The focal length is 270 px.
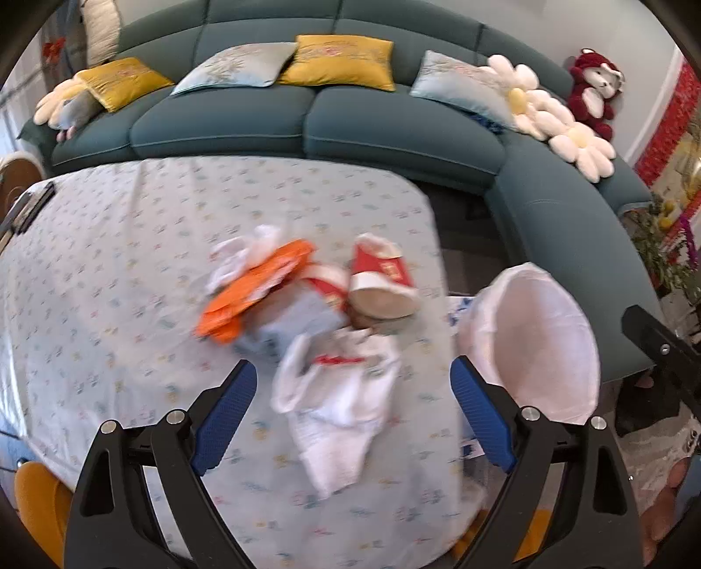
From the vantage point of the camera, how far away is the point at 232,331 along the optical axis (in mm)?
218

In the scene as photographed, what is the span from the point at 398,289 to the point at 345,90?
0.847 m

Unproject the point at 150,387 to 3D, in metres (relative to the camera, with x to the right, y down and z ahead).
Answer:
(-0.207, 0.107, 0.207)

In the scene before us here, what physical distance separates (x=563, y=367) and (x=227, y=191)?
62.4cm

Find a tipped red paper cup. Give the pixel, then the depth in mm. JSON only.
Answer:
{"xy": [381, 280], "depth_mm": 256}

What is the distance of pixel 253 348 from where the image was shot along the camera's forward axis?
231 millimetres

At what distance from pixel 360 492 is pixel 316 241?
289mm

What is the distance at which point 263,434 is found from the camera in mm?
210

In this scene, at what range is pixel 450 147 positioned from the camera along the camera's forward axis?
76.4cm

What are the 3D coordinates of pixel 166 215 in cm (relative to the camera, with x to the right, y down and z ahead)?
(-28.2, -10.5, 33.2)

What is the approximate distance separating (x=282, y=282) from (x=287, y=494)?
0.200 meters

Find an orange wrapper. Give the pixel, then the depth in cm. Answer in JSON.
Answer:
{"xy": [259, 285], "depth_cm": 22.2}

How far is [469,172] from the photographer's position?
82.5cm

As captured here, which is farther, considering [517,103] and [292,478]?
[517,103]

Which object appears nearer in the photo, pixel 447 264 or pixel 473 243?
pixel 447 264

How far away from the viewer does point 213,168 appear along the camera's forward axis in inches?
15.81

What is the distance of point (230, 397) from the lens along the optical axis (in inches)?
3.41

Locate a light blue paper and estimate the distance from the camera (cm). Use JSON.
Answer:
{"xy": [302, 320], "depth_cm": 22.3}

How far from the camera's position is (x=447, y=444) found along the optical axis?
0.734 ft

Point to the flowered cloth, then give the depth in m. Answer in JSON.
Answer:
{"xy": [132, 245], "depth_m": 0.293}

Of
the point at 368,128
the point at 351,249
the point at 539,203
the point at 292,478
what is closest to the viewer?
the point at 292,478

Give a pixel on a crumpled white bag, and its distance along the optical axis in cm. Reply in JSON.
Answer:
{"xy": [338, 407], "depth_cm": 21.0}

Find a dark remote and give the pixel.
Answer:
[35, 206]
